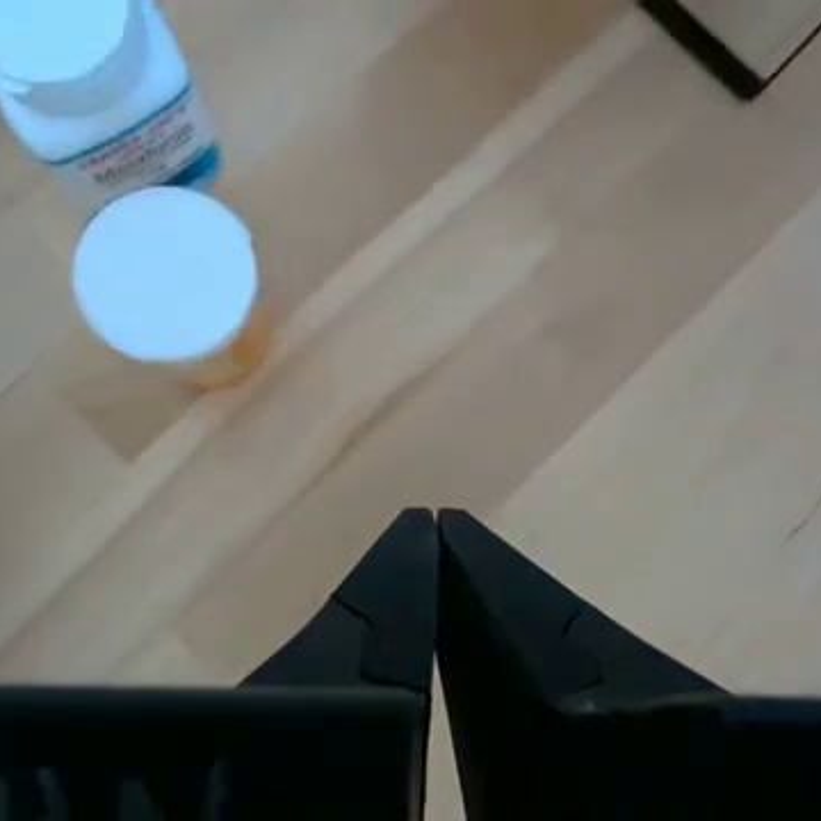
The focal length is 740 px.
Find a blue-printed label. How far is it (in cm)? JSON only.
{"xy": [160, 151], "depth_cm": 21.5}
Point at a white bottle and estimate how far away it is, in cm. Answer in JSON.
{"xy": [99, 103], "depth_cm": 18.2}
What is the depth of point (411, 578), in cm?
7.9
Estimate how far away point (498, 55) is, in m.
0.258
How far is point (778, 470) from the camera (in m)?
0.246
